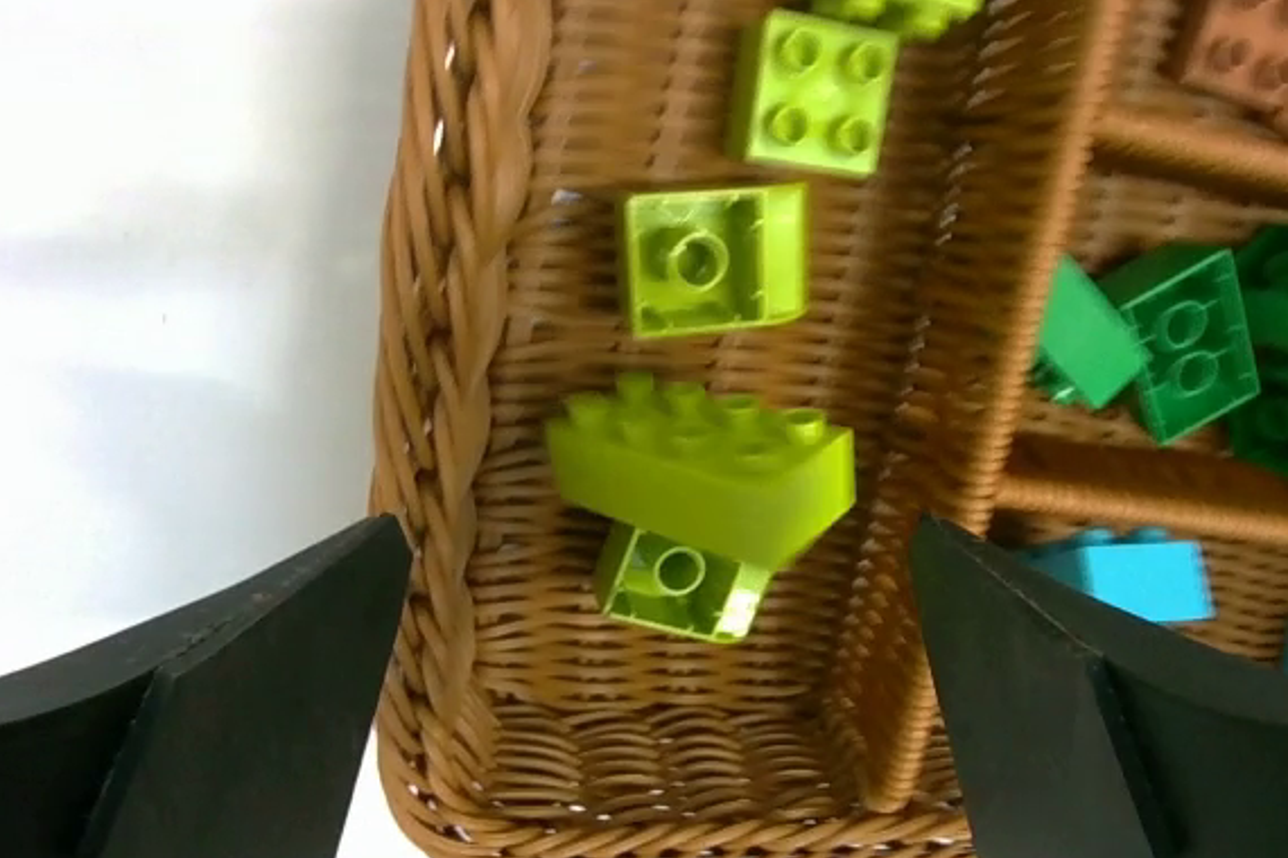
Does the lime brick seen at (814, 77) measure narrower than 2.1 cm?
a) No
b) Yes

a

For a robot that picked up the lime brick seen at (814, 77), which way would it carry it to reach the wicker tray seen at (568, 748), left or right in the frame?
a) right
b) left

b

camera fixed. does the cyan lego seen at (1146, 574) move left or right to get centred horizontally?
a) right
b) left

b

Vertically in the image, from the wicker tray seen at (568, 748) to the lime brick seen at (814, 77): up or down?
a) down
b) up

b

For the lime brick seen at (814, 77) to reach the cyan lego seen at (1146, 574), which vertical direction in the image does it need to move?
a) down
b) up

a

